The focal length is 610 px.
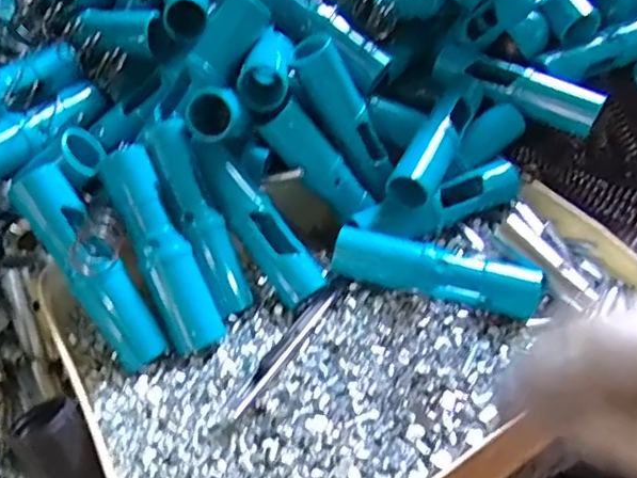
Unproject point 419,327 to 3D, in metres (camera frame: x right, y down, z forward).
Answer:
(0.059, 0.051, 0.361)

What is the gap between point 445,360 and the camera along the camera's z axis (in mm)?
341

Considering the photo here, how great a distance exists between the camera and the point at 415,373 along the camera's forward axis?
335mm

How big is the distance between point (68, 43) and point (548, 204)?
0.342 meters

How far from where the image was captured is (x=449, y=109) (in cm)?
42.6

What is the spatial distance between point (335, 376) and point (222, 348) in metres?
0.069

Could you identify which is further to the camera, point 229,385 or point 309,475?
point 229,385

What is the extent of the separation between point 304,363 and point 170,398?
7.4cm

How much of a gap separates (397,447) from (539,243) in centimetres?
15.8

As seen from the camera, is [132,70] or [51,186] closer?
[51,186]

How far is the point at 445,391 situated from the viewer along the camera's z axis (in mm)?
327

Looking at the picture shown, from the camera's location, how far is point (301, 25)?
1.418 ft

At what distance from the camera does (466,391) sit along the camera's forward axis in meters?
0.328

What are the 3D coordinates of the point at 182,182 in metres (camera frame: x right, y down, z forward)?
(-0.081, -0.033, 0.363)

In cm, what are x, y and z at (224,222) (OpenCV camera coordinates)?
(-5.8, -1.0, 37.8)

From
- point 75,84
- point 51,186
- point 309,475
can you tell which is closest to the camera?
point 309,475

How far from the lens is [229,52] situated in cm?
38.4

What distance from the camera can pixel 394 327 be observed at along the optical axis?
1.189 feet

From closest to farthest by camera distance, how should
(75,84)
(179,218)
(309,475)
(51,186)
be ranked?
(309,475), (51,186), (179,218), (75,84)

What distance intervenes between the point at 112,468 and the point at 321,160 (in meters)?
0.219

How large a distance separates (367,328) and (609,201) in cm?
21.7

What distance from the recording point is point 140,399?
326 millimetres

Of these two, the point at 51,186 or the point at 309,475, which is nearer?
the point at 309,475
